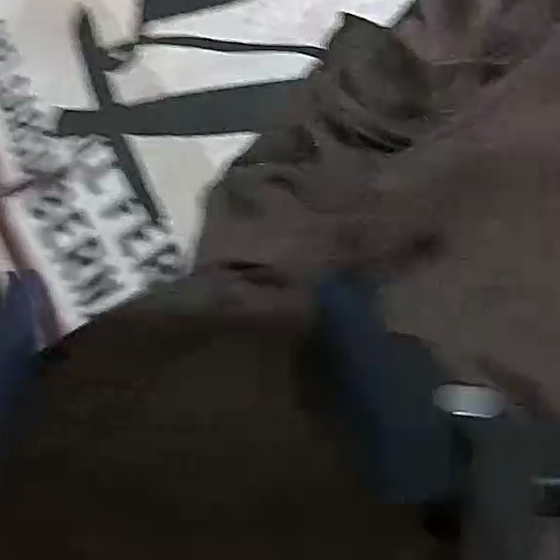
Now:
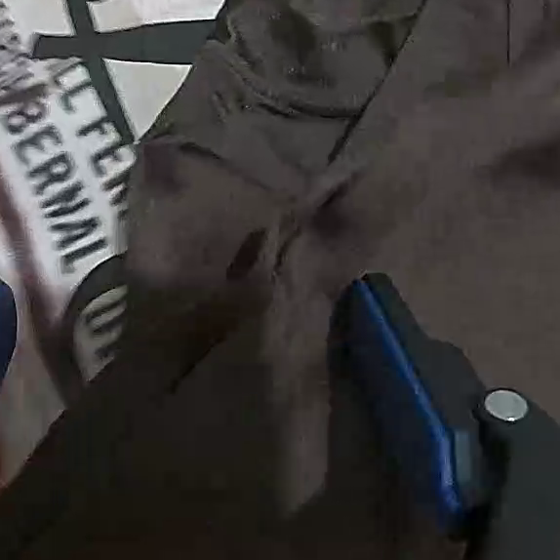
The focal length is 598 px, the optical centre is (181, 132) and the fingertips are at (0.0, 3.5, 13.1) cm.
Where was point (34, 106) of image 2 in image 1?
[58, 189]
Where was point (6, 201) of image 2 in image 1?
[36, 289]
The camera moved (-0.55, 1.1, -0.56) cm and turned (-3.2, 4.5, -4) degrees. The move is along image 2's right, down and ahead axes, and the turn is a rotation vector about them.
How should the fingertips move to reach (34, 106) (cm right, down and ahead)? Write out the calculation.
Same point in image 1: (58, 189)
Lens distortion: small
With the camera's turn undone = (58, 189) rotated by (3.2, -4.5, 4) degrees = (6, 146)
Parallax in y = 146 - 106 = 40 px
Pixels from centre = 146 - 132 = 14 px
Depth = (focal length * move down - pixels from centre * move ahead) / parallax = (598 * 1.1 - 14 * (-0.56)) / 40 = (657.8 - (-7.84)) / 40 = 665.64 / 40 = 16.6 cm
Right of the camera = (x - centre x) * depth / focal length = (34 - 181) * 16.6 / 598 = -4.1 cm
Down from the camera = (y - centre y) * depth / focal length = (106 - 132) * 16.6 / 598 = -0.7 cm
From the fingertips = (right, down, depth) - fingertips = (-4.1, -0.7, 16.6) - (0.0, 3.5, 13.1) = (-4.1, -4.2, 3.5) cm
Between the fingers? no
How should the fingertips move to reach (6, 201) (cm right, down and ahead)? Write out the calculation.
Same point in image 1: (36, 289)
Lens distortion: too large to triangulate
Depth by eye: about 15.3 cm
Right of the camera = (x - centre x) * depth / focal length = (6 - 181) * 15.3 / 598 = -4.5 cm
Down from the camera = (y - centre y) * depth / focal length = (201 - 132) * 15.3 / 598 = 1.8 cm
From the fingertips = (right, down, depth) - fingertips = (-4.5, 1.8, 15.3) - (0.0, 3.5, 13.1) = (-4.5, -1.7, 2.2) cm
Between the fingers? no
